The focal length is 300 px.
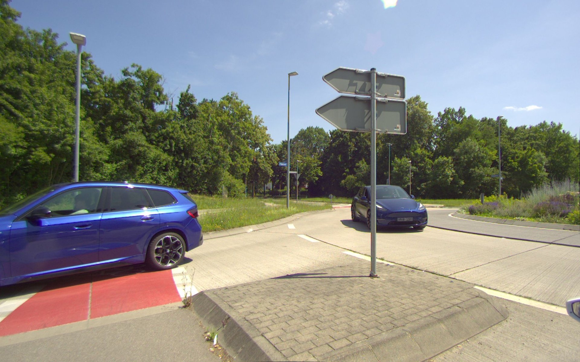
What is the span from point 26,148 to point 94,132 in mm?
5410

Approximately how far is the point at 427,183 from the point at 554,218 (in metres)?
40.8

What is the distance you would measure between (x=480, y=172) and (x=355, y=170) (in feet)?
64.8

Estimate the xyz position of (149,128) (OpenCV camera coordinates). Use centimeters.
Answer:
(-1112, -410, 2327)

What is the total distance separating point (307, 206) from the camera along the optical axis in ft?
65.5

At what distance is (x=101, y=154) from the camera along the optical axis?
1843 cm

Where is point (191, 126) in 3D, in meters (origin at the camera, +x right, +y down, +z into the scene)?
(-8.68, -4.66, 25.55)

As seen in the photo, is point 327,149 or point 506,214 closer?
point 506,214

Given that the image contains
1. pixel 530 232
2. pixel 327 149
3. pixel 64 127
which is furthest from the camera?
pixel 327 149

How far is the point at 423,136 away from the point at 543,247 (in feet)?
164

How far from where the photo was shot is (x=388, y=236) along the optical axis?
28.5ft

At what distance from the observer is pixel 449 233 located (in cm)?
899

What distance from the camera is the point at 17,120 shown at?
49.7 ft

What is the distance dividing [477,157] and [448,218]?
1660 inches

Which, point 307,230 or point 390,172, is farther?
point 390,172

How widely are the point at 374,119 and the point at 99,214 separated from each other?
465cm

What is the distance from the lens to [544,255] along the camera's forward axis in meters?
6.23

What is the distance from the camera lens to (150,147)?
20849 millimetres

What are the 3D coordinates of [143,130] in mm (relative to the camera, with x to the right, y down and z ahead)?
(-11650, -3986, 23288)

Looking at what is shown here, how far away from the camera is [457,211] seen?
14.9 metres

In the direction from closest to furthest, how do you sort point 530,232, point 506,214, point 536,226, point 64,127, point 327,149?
1. point 530,232
2. point 536,226
3. point 506,214
4. point 64,127
5. point 327,149

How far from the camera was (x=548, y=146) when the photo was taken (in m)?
59.4
